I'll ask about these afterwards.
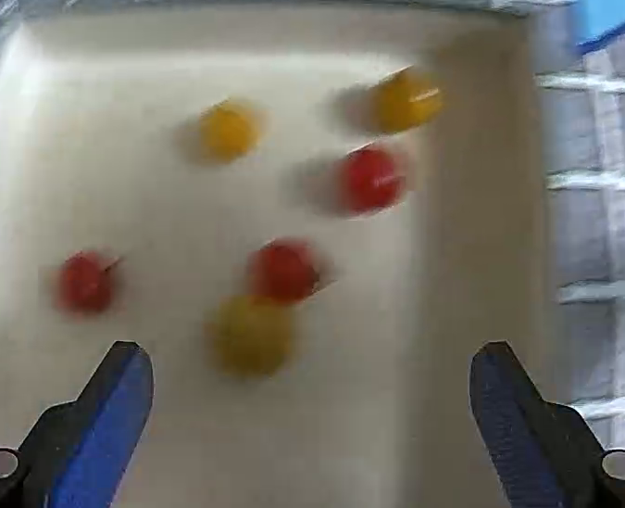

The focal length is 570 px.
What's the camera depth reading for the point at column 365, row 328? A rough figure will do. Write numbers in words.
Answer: nineteen centimetres
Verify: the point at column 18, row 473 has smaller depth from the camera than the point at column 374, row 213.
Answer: yes
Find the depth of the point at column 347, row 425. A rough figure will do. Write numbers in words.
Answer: eighteen centimetres
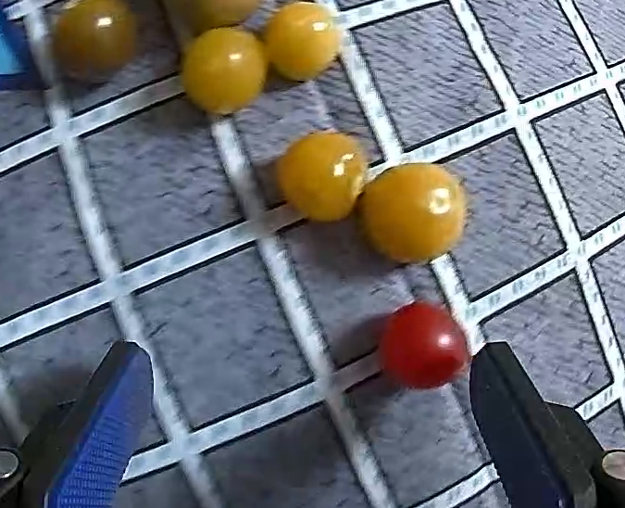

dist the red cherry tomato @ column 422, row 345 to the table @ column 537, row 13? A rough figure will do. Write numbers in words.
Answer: eleven centimetres
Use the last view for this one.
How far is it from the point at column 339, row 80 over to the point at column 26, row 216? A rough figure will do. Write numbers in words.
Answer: nine centimetres
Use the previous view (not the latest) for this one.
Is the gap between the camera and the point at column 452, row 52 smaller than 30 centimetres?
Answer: yes
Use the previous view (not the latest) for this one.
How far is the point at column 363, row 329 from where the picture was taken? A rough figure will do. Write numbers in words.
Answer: nineteen centimetres
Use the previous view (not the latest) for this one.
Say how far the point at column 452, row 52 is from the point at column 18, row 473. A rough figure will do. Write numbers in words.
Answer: twenty centimetres
